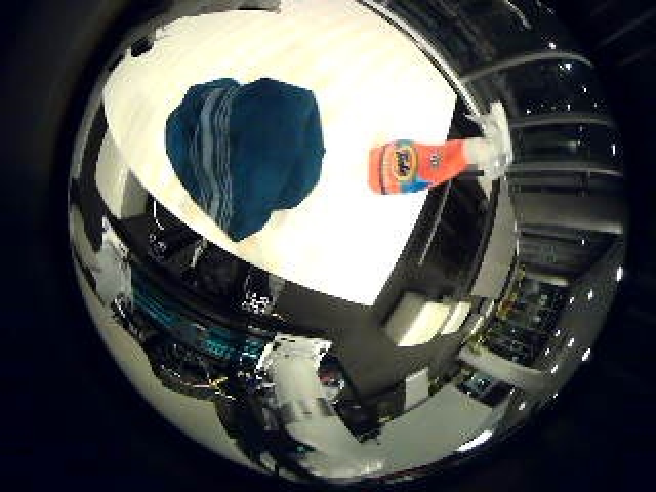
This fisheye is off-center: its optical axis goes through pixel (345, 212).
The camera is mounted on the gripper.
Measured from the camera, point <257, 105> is 163 mm away.
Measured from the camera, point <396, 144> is 279 mm away.
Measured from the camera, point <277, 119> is 186 mm away.
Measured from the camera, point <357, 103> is 343 mm away.
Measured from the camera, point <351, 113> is 337 mm away.
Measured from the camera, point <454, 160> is 178 mm away.
